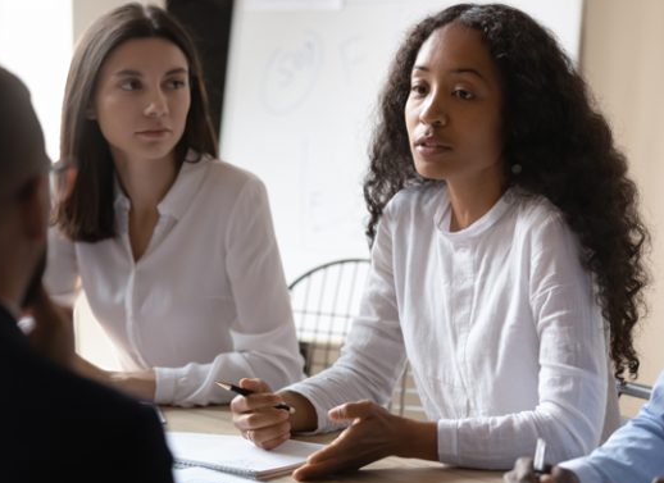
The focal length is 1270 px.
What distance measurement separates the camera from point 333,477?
171 cm

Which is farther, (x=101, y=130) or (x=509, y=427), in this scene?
(x=101, y=130)

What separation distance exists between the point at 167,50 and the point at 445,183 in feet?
2.30

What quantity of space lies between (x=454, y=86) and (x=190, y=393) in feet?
2.34

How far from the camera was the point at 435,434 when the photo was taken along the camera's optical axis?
70.5 inches

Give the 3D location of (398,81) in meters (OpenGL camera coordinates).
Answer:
(0.12, 0.29, -2.34)

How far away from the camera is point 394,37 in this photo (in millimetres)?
3608

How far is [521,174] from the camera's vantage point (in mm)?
2136

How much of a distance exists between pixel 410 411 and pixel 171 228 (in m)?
1.19

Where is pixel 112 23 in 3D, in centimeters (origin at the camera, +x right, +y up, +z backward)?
(-45, 45, -260)

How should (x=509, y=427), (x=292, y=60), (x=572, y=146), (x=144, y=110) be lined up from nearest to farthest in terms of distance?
(x=509, y=427), (x=572, y=146), (x=144, y=110), (x=292, y=60)

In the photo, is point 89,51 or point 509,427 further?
point 89,51

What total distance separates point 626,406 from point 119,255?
148 centimetres

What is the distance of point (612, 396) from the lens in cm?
214

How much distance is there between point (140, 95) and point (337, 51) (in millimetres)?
1226

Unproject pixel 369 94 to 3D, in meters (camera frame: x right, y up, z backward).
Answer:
(0.11, 0.42, -3.65)

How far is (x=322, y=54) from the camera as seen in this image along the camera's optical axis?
374 centimetres

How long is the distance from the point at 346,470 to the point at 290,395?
0.30 metres

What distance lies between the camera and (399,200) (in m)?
2.30

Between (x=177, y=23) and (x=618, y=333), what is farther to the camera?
(x=177, y=23)

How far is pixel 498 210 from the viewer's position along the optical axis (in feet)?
6.92

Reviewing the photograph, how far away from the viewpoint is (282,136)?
12.5 ft

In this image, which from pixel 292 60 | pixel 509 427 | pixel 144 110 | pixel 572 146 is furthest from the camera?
pixel 292 60
